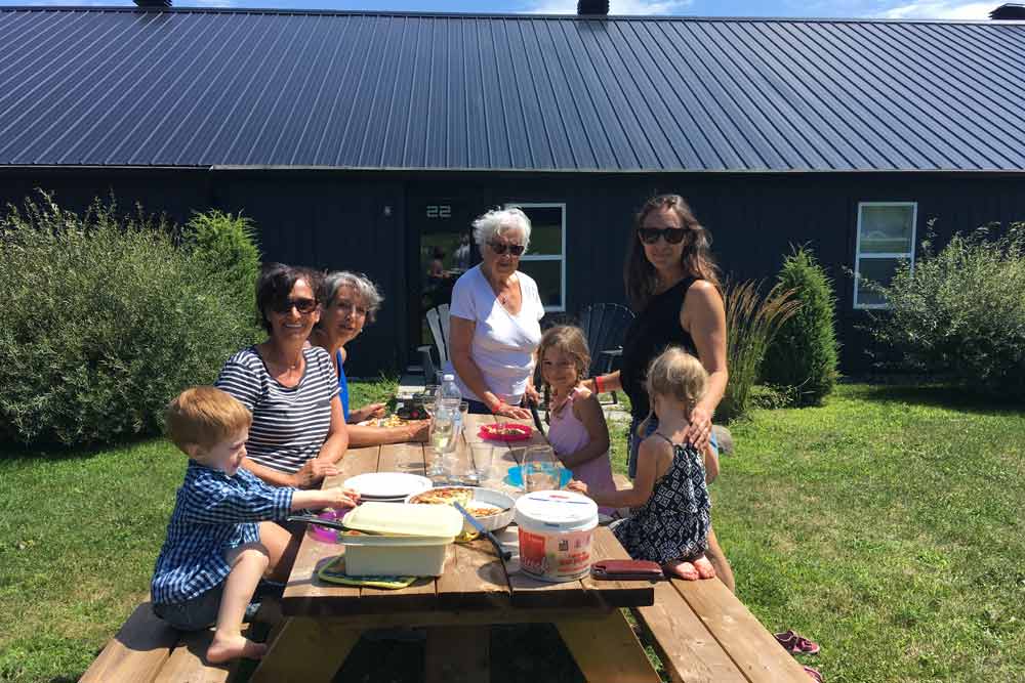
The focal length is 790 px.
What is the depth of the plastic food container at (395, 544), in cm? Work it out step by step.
Opposite edges: (342, 524), (463, 526)
Real size ≈ 30.3 cm
Size in the image = √((463 - 342)² + (526 - 524)²) = 121 px
Distance from the camera = focal length · real size / size in the image = 790 · 30.3 / 121 = 197.8 cm
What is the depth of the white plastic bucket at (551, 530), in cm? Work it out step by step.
Opposite edges: (556, 490), (556, 582)
Real size ≈ 23.2 cm
Size in the image = 582 - 490 = 92 px
Distance from the camera = focal length · real size / size in the image = 790 · 23.2 / 92 = 199.2 cm
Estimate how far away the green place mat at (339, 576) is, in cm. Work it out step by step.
Opposite edges: (317, 567), (415, 582)
Real size ≈ 24.4 cm
Size in the image = √((415 - 317)² + (582 - 567)²) = 99 px
Distance from the camera = focal length · real size / size in the image = 790 · 24.4 / 99 = 194.7 cm
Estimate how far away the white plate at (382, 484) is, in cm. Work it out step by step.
Opposite edges: (342, 486), (432, 486)
Real size ≈ 30.0 cm
Size in the image = 432 - 342 = 90 px
Distance from the camera = focal length · real size / size in the image = 790 · 30.0 / 90 = 263.3 cm
